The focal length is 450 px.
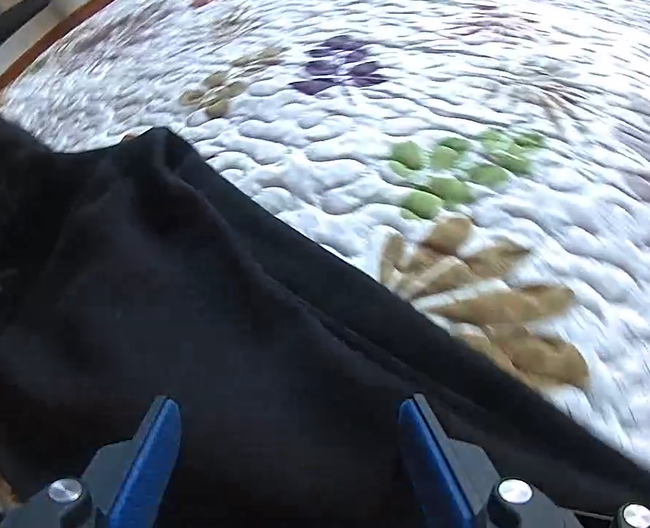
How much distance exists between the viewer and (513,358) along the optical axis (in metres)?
0.17

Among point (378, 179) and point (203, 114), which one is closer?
point (378, 179)

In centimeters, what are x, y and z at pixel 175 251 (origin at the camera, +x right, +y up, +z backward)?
(-7.3, 0.7, -21.2)

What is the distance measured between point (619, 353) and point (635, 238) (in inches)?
2.54

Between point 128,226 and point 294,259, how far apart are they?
93 millimetres

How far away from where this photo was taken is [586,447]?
13.7 centimetres

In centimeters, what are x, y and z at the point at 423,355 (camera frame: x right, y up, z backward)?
(3.9, -3.6, -17.2)

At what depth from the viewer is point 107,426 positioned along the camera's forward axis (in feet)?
0.54

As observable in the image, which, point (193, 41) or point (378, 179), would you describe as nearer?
point (378, 179)

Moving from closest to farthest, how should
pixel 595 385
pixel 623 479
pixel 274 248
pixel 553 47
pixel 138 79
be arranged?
pixel 623 479, pixel 595 385, pixel 274 248, pixel 553 47, pixel 138 79

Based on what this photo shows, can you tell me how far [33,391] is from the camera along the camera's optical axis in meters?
0.18

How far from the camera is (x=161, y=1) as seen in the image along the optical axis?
49.2 cm

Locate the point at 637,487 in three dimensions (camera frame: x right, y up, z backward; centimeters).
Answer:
(12.2, -8.1, -12.4)

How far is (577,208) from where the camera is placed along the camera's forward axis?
205mm

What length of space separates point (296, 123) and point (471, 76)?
0.13 metres

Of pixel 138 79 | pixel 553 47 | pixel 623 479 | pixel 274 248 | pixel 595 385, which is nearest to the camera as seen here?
pixel 623 479

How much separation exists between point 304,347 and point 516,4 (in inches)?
15.17

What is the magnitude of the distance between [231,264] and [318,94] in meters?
0.15

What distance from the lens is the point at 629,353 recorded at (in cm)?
16.0

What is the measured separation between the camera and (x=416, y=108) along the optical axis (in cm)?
26.8

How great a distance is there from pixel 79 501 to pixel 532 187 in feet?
0.77

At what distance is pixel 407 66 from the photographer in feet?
0.98

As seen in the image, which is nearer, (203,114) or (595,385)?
(595,385)
